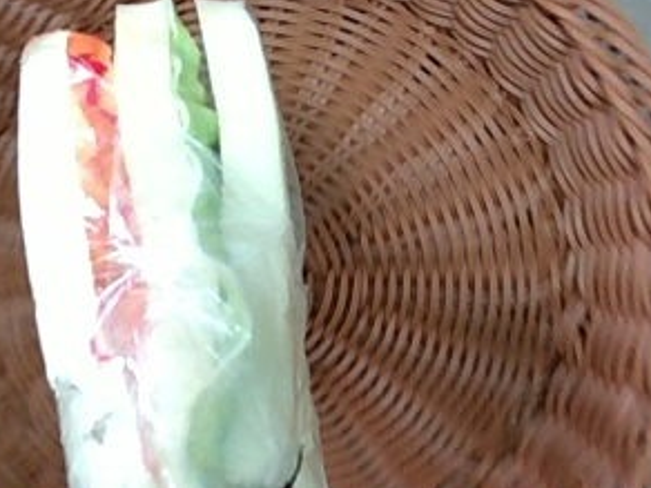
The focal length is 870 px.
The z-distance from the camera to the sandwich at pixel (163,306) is 12.6cm.
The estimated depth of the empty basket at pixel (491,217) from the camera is 30.6cm.
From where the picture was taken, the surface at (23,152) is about 14.5cm away.
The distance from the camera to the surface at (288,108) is 30.6cm.
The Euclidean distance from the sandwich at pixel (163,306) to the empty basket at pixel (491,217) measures 19.8cm.
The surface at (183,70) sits 15.6cm from the camera.
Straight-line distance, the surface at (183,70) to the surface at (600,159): 16.3cm.
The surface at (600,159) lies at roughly 27.5cm from the camera.
